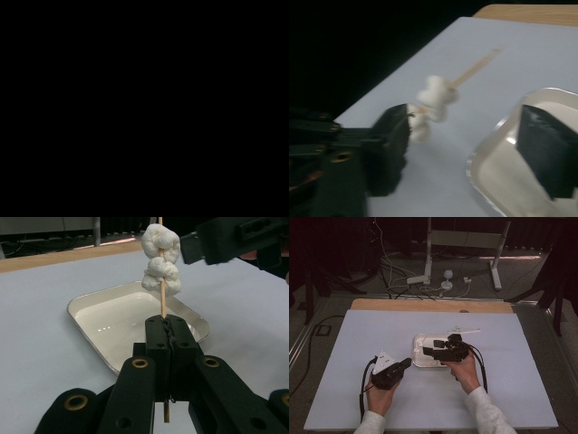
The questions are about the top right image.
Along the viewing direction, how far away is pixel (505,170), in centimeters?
20.6 cm
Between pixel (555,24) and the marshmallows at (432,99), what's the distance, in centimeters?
36.9 cm
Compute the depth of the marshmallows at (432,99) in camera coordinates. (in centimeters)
11.4 cm
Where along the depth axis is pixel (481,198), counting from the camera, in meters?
0.201 m
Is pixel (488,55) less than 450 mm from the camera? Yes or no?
yes
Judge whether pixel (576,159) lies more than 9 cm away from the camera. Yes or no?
no
